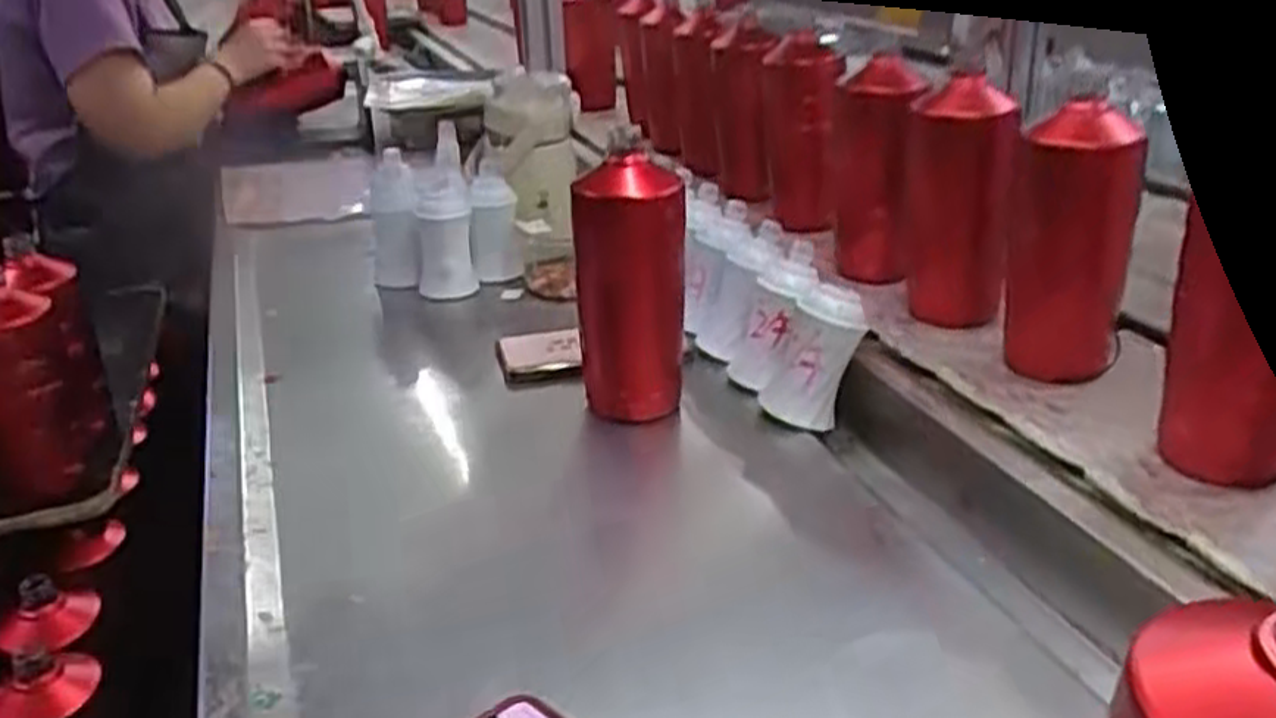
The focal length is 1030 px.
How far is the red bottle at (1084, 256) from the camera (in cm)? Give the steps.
Edge pixels: (1089, 96), (1056, 383)
Real size ≈ 21.6 cm
Size in the image = √((1089 - 1056)² + (383 - 96)²) = 289 px
Distance = focal length × real size / size in the image = 1030 × 21.6 / 289 = 77.0 cm
